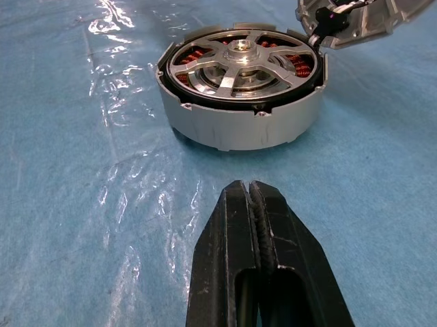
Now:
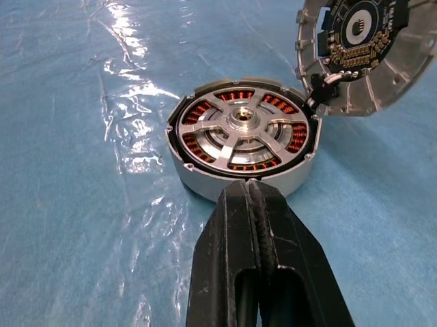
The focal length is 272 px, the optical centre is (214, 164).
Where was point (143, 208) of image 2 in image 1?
[131, 159]
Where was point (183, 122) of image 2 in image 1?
[174, 64]
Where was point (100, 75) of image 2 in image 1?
[85, 34]
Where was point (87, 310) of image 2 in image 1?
[66, 263]
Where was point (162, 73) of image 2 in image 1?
[152, 33]
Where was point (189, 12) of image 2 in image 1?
out of view
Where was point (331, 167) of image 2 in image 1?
[338, 117]
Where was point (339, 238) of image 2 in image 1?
[350, 185]
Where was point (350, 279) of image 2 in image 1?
[366, 225]
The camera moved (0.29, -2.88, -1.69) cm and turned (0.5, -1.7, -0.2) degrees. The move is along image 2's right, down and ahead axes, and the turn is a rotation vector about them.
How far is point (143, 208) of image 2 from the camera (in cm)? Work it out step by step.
Same point in image 1: (131, 159)
Lens distortion: small
Corrected for the turn = (131, 159) rotated by (-0.5, 1.7, 0.2) degrees = (140, 161)
Shift in y = 161 − 208 = -47 px
Pixels from centre = 161 − 164 = -3 px
Depth = (focal length × move down − pixels from centre × move ahead) / shift = (272 × (-2.88) − (-3) × (-1.69)) / (-47) = (-783.36 − 5.07) / (-47) = -788.43 / (-47) = 16.8 cm
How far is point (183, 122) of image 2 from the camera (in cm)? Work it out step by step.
Same point in image 1: (174, 64)
Lens distortion: small
Corrected for the turn = (174, 64) rotated by (-0.5, 1.7, 0.2) degrees = (183, 67)
Shift in y = 67 − 122 = -55 px
Pixels from centre = 67 − 164 = -97 px
Depth = (focal length × move down − pixels from centre × move ahead) / shift = (272 × (-2.88) − (-97) × (-1.69)) / (-55) = (-783.36 − 163.93) / (-55) = -947.29 / (-55) = 17.2 cm
